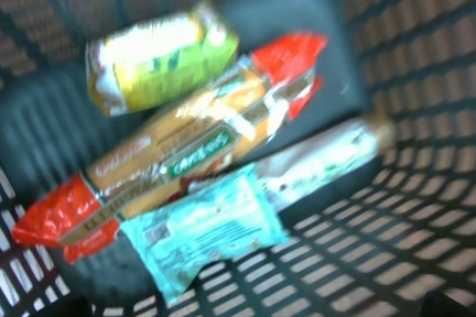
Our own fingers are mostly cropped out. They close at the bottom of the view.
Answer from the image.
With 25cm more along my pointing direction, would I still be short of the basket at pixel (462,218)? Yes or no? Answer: No
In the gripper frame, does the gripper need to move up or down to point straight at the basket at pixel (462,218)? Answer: To aim directly at the basket at pixel (462,218), the end effector must shift, in its own frame, down.
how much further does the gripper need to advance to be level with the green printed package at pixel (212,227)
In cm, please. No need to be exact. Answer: 20cm forward.
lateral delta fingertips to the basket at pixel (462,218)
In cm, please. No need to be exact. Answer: From here, 16cm to the right.
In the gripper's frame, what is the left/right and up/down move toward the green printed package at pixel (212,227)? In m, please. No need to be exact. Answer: It's 0.03m to the left and 0.10m down in the gripper's frame.
